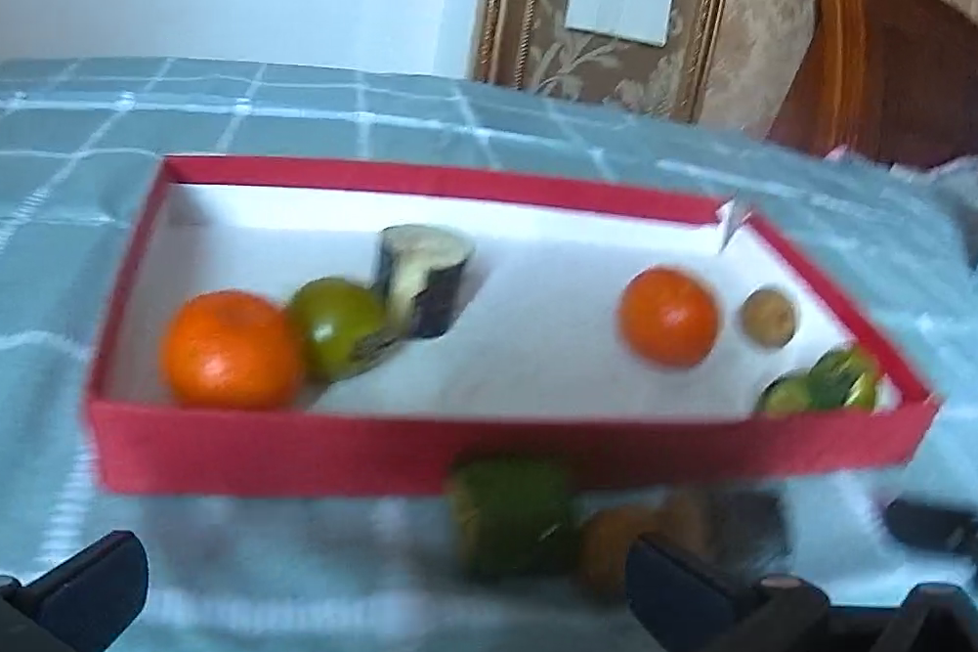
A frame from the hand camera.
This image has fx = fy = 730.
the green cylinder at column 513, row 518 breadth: 33 millimetres.
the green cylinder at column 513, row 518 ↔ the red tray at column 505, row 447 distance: 26 millimetres.
